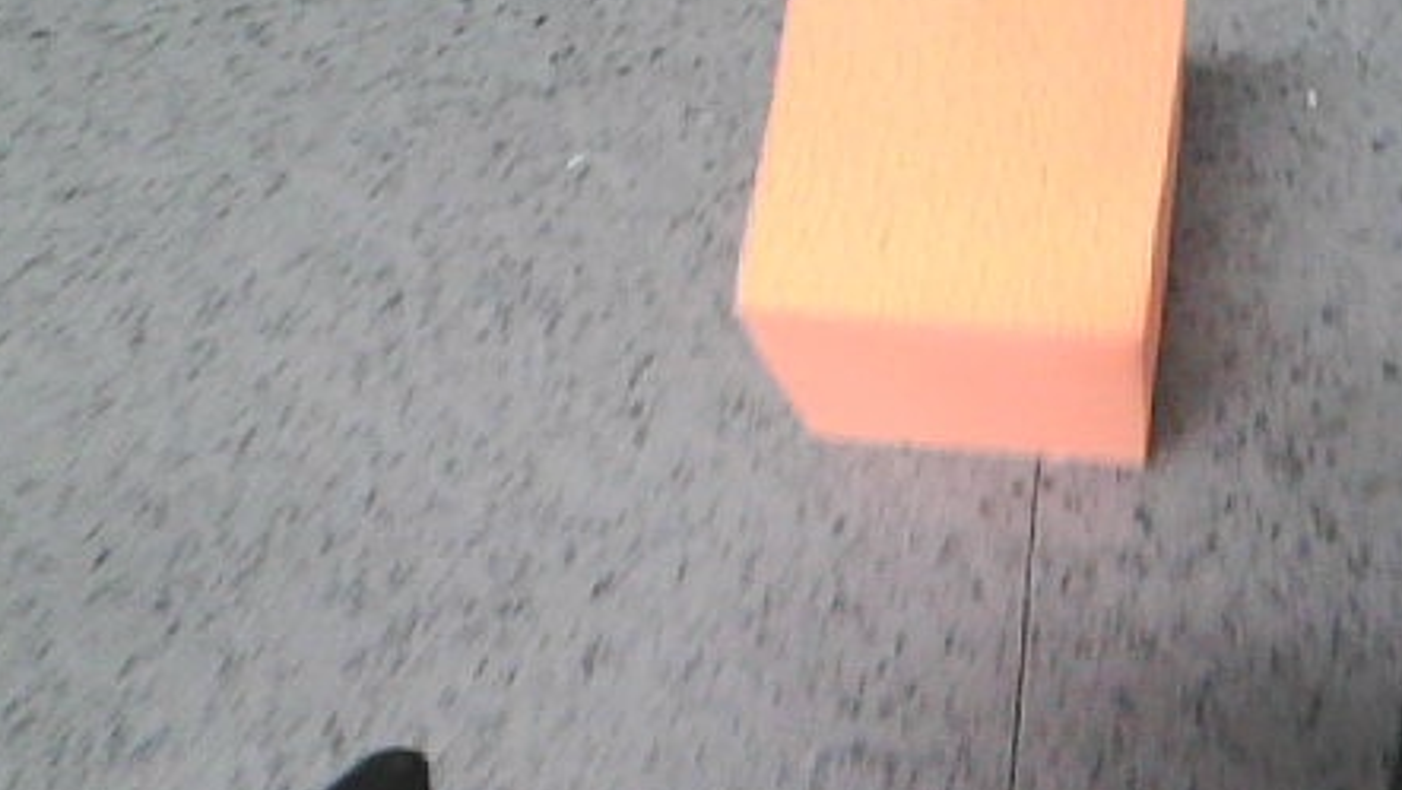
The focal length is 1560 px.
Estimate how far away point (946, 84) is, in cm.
23.4
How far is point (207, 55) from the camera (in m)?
0.33
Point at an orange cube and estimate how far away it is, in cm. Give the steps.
Pixel: (972, 198)
Endpoints: (756, 176), (1170, 215)
Size in pixels = √((1170 − 756)² + (215 − 176)²) = 416 px
Physical size ≈ 6.1 cm
Depth = focal length × physical size / size in pixels = 1560 × 6.1 / 416 = 22.9 cm
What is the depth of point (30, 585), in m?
0.30
